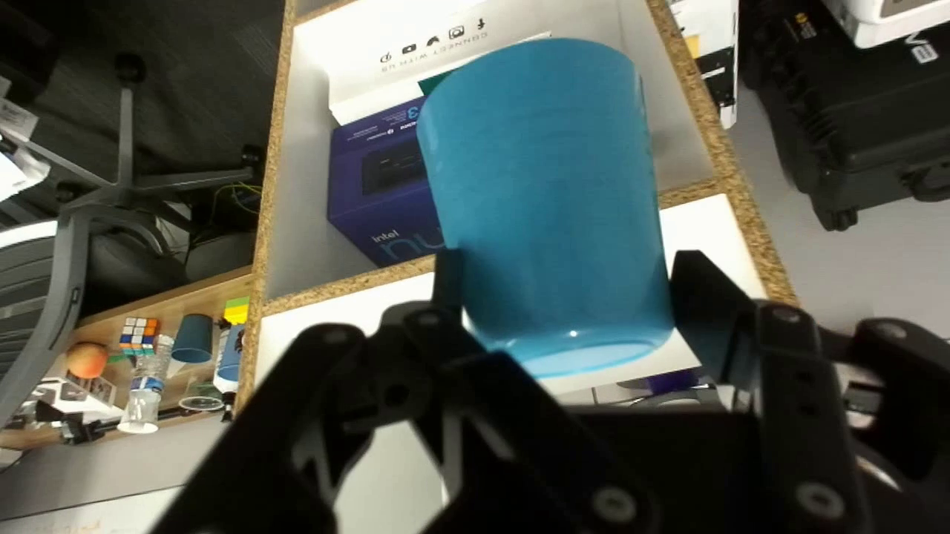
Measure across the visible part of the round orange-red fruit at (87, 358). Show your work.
True size ~ 7.0 cm
Edge pixels: (85, 378), (89, 343)
Apparent size = sqrt((89 - 85)**2 + (378 - 343)**2) = 35 px
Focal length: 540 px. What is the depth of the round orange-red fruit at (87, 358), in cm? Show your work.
Distance = focal length * true size / apparent size = 540 * 7.0 / 35 = 108.0 cm
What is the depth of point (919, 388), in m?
0.109
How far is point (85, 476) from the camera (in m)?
1.569
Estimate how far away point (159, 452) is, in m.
1.527
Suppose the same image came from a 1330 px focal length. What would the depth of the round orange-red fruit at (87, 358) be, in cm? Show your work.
Distance = focal length * true size / apparent size = 1330 * 7.0 / 35 = 266.0 cm
